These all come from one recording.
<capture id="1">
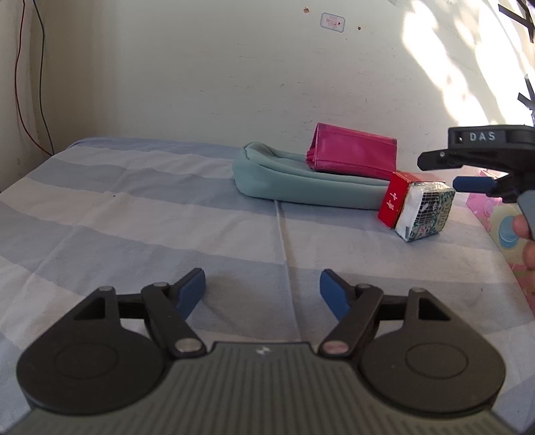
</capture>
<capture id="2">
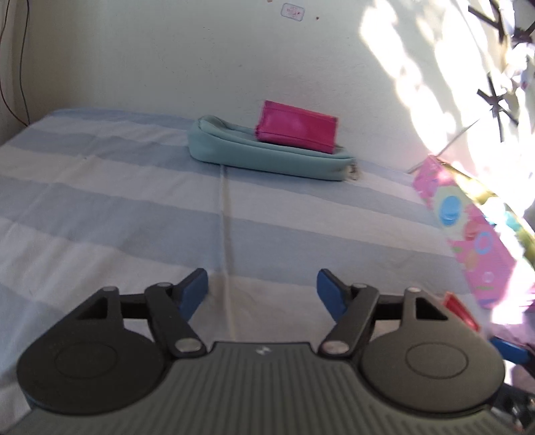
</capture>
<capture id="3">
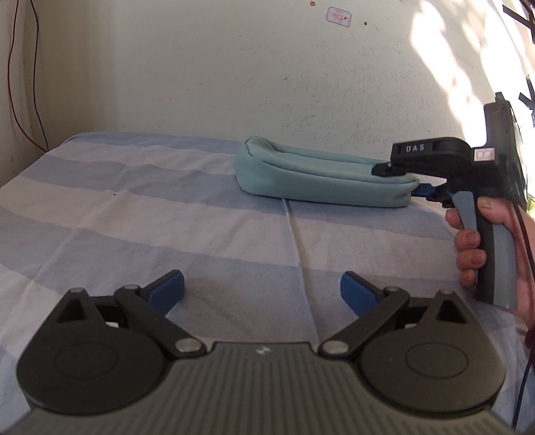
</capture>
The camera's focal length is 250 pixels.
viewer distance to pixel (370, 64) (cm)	28.5
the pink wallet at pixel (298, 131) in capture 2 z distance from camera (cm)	29.6
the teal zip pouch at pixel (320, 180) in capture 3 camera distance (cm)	23.2
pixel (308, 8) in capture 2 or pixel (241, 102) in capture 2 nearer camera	pixel (308, 8) in capture 2
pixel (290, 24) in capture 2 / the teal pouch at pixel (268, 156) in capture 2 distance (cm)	22.8
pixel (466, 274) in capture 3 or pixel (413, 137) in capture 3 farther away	pixel (413, 137) in capture 3
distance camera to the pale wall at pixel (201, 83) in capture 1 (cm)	32.7
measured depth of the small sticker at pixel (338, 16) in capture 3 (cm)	24.5
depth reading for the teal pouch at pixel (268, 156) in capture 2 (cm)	28.1
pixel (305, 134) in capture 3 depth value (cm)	36.1
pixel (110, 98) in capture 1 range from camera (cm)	33.6
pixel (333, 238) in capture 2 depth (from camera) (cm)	23.4
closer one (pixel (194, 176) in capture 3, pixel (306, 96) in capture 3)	pixel (194, 176) in capture 3
